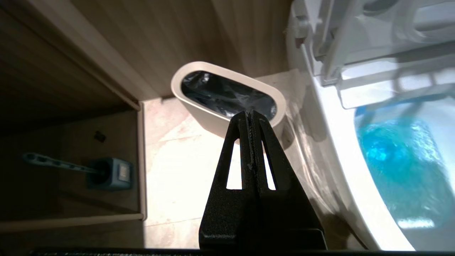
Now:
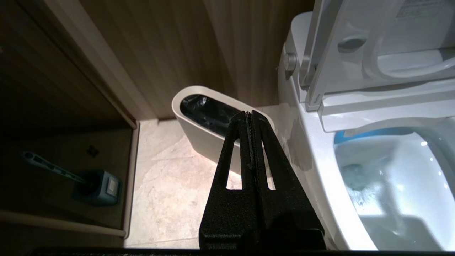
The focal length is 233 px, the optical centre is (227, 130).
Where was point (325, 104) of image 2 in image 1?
[344, 77]
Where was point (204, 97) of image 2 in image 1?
[206, 73]
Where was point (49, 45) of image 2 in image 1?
[27, 33]
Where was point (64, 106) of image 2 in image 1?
[62, 94]
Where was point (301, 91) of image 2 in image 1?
[315, 62]
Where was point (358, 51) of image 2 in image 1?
[390, 10]
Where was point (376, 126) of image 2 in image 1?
[405, 96]
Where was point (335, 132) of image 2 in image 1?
[356, 108]
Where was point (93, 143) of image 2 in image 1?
[100, 128]
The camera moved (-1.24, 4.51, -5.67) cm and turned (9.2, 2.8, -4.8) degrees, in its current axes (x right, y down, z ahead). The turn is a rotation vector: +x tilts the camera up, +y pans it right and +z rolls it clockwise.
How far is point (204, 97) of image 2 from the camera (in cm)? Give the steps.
In image 1: (206, 73)
Lens distortion: small
With the camera's turn undone = (206, 73) rotated by (-9.2, -2.8, 4.8) degrees = (198, 109)
Disparity in y = 109 − 97 = 12 px
Pixels from centre = 109 − 130 = -21 px
Depth = (focal length × move down − pixels from centre × move ahead) ÷ disparity = (233 × 4.51 − (-21) × (-5.67)) ÷ 12 = (1050.83 − 119.07) ÷ 12 = 931.76 ÷ 12 = 77.6 cm
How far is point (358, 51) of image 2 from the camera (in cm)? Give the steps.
In image 1: (390, 10)
Lens distortion: small
With the camera's turn undone = (390, 10) rotated by (-9.2, -2.8, 4.8) degrees = (372, 69)
Disparity in y = 69 − 51 = 18 px
Pixels from centre = 69 − 130 = -61 px
Depth = (focal length × move down − pixels from centre × move ahead) ÷ disparity = (233 × 4.51 − (-61) × (-5.67)) ÷ 18 = (1050.83 − 345.87) ÷ 18 = 704.96 ÷ 18 = 39.2 cm
